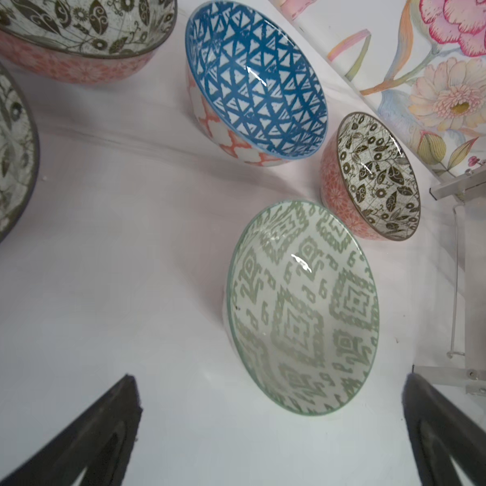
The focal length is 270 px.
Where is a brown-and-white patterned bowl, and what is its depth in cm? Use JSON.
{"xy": [366, 173], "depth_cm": 30.0}
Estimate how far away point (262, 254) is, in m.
0.199
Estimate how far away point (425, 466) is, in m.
0.083
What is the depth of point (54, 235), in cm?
14.9
